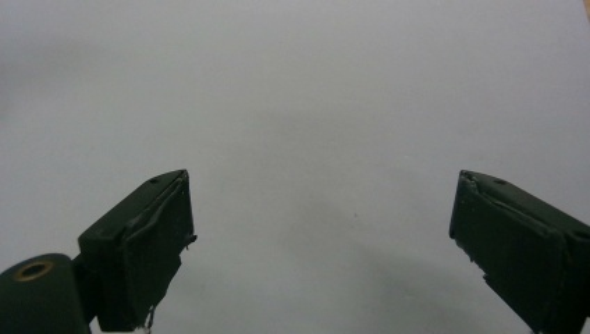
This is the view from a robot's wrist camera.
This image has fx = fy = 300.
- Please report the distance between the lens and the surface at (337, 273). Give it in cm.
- 12.6 cm
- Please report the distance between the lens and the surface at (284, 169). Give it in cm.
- 15.5 cm
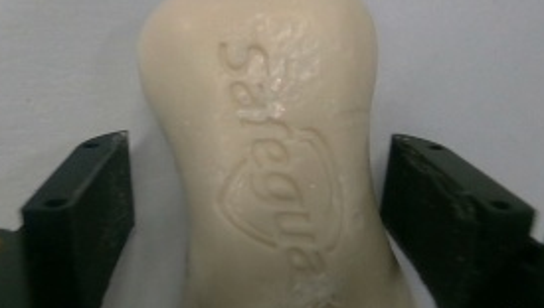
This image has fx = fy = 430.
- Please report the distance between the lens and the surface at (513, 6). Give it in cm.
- 12.3 cm
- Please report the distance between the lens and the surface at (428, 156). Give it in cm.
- 8.7 cm
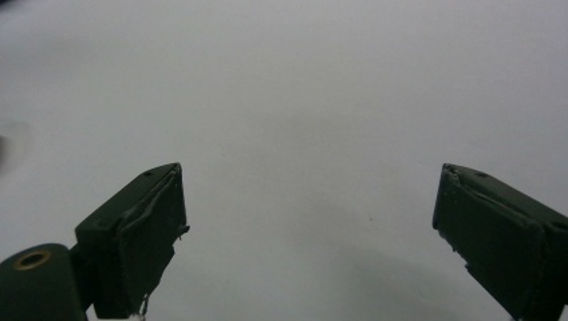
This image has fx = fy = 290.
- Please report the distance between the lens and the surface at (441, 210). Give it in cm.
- 9.1 cm
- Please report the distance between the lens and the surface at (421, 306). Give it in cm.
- 12.0 cm
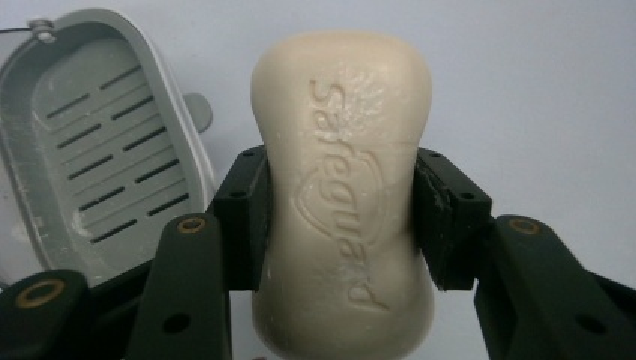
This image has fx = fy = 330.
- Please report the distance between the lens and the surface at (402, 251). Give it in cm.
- 8.7 cm
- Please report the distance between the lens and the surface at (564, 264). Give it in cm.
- 6.1 cm
